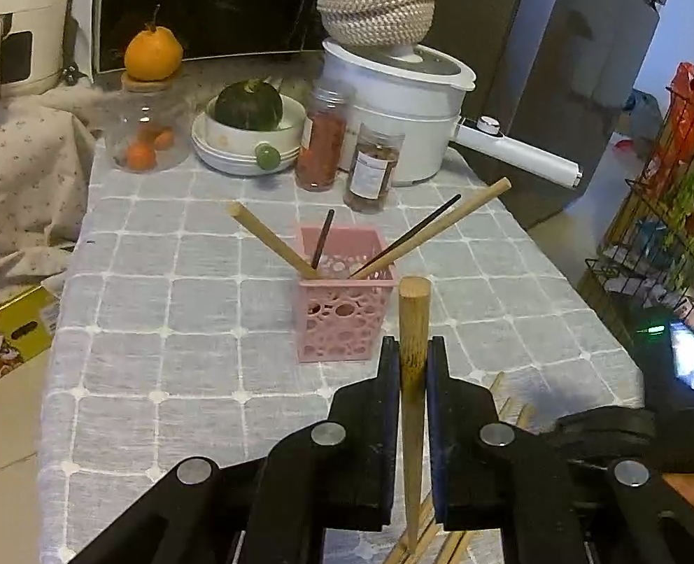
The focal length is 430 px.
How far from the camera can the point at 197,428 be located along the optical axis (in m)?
0.314

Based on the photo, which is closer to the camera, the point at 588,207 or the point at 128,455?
the point at 128,455

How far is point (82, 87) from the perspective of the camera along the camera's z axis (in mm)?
535

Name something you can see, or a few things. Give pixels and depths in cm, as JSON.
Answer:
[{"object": "thick wooden stick", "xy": [414, 339], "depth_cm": 10.6}, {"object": "orange", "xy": [153, 56], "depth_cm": 45.5}, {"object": "green squash", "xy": [248, 123], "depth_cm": 54.8}]

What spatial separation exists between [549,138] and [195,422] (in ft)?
2.984

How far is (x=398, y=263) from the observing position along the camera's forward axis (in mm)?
507

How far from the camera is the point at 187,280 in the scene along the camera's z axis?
0.426m

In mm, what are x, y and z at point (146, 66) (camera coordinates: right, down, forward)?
(-268, -263, 460)

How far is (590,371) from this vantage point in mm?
407

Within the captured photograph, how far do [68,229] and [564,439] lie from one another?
28.80 inches

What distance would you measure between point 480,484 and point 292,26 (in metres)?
0.761

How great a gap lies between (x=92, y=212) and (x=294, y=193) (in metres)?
0.276

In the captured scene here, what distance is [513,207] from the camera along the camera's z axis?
3.281 feet

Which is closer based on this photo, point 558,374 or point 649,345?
point 649,345

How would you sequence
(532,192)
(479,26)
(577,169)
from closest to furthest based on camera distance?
(577,169) < (479,26) < (532,192)

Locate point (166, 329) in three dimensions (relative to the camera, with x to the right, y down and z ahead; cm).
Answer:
(-17.0, 4.6, 37.8)

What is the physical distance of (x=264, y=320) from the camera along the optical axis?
409mm

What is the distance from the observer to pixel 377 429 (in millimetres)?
83
